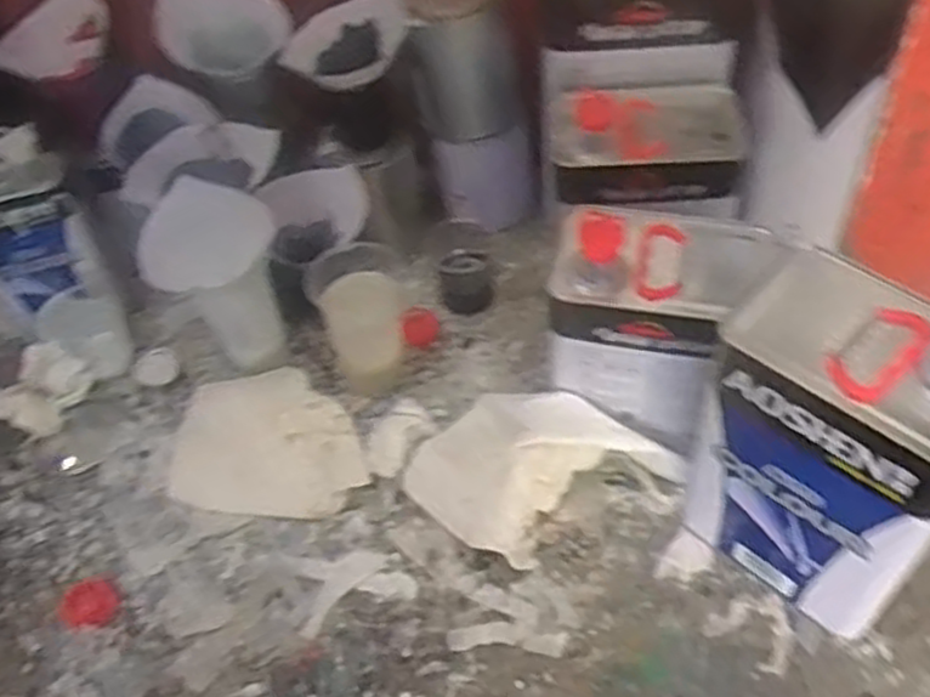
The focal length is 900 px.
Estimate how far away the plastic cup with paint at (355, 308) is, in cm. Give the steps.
Endpoints: (361, 241), (361, 393)
Physical size ≈ 14.7 cm
Apparent size = 393 − 241 = 152 px
Distance = focal length × physical size ÷ apparent size = 900 × 14.7 ÷ 152 = 87.0 cm
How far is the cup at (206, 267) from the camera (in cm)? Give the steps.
Endpoints: (237, 189), (238, 367)
Physical size ≈ 16.6 cm
Apparent size = √((238 − 237)² + (367 − 189)²) = 178 px
Distance = focal length × physical size ÷ apparent size = 900 × 16.6 ÷ 178 = 83.9 cm
